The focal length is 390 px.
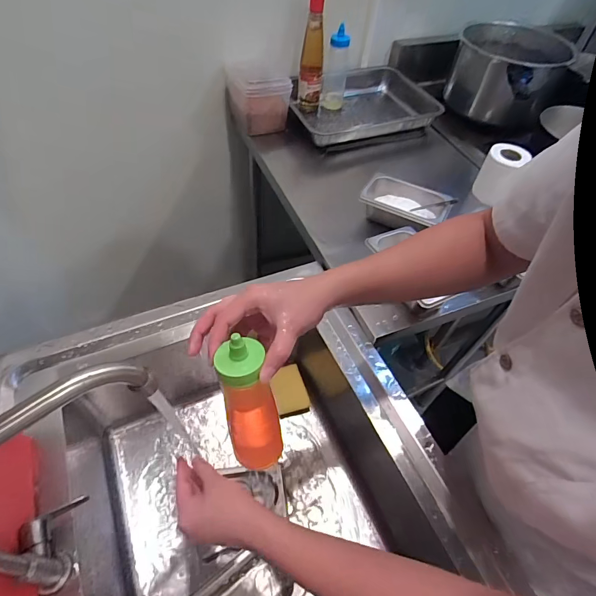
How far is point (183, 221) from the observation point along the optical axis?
4.414 ft

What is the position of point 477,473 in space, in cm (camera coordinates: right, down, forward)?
(25.3, 24.7, 55.0)

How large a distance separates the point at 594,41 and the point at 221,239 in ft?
4.664

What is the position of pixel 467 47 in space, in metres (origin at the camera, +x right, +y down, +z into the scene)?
(0.452, -0.668, 1.042)

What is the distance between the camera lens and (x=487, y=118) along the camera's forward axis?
106.0 cm

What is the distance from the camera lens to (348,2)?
946 millimetres

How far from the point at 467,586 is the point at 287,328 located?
26.3 centimetres

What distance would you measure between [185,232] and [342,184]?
0.637m

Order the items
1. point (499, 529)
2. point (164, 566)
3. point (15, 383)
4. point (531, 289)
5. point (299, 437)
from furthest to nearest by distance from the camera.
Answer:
point (299, 437), point (164, 566), point (15, 383), point (499, 529), point (531, 289)

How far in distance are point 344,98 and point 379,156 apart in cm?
24.5

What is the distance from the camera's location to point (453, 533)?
0.504 metres

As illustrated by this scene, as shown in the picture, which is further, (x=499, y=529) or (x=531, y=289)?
(x=499, y=529)

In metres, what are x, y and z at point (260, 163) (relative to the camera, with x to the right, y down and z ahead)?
(-0.095, -0.337, 0.978)

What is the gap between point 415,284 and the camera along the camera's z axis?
0.441 meters

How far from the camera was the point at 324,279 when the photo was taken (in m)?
0.421

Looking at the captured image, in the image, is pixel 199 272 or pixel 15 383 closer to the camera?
pixel 15 383

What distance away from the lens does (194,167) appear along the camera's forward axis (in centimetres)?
120.3

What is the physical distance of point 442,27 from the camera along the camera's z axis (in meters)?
1.154

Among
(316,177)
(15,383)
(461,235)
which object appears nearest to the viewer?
(461,235)

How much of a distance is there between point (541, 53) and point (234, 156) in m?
0.891

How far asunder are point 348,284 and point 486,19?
1235mm

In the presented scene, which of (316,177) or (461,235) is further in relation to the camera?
(316,177)

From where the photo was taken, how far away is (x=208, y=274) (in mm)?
1523
